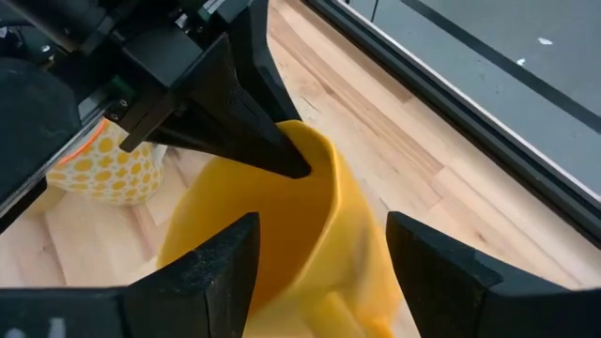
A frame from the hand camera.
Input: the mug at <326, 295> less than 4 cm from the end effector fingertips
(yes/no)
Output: yes
